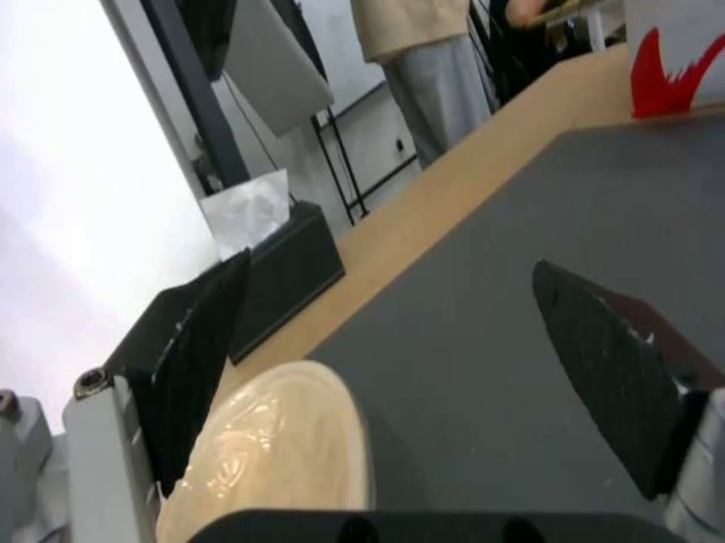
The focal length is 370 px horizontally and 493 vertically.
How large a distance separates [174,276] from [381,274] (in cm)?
37.5

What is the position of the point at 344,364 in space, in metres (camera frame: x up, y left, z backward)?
(-0.078, 0.018, -0.408)

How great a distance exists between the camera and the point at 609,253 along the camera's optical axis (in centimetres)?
33.6

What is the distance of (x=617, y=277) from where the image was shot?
1.022 feet

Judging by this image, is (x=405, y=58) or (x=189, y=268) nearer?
(x=189, y=268)

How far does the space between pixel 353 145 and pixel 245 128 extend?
2.621 ft

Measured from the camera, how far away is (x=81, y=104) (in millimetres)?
561

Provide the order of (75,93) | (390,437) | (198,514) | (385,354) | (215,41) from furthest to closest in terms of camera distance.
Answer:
(215,41) > (75,93) > (385,354) > (390,437) > (198,514)

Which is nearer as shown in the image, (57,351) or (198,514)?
(198,514)

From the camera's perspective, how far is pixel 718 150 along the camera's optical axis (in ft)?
1.204

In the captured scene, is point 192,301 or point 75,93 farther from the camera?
point 75,93

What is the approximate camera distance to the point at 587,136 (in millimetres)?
526

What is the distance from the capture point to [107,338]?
61.6 centimetres

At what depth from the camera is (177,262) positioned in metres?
0.641

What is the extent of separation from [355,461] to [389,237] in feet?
1.443

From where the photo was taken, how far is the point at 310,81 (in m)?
1.628

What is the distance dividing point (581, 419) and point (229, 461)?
0.838 feet

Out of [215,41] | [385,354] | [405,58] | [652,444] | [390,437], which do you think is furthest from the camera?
[405,58]

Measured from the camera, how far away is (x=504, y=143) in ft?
2.230

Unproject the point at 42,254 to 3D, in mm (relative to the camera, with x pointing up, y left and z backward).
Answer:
(19, 498, -568)

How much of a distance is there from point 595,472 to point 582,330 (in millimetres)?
160

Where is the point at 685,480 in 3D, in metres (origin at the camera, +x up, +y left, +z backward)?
(-0.032, -0.066, -0.073)

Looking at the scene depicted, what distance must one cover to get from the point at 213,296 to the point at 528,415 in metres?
0.239
